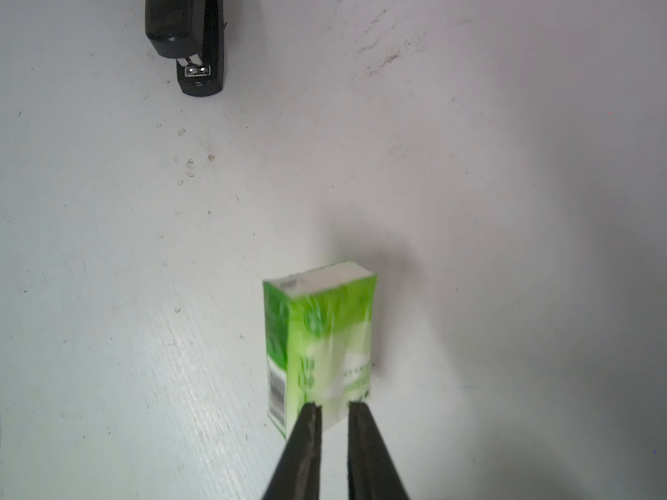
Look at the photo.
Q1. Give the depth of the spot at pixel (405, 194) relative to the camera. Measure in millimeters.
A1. 201 mm

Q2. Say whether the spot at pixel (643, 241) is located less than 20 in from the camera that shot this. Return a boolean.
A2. True

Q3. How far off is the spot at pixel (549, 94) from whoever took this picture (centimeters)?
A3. 20.8 cm

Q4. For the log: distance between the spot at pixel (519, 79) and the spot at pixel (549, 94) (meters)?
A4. 0.022 m

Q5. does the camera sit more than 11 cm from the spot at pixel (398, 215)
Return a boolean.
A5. True

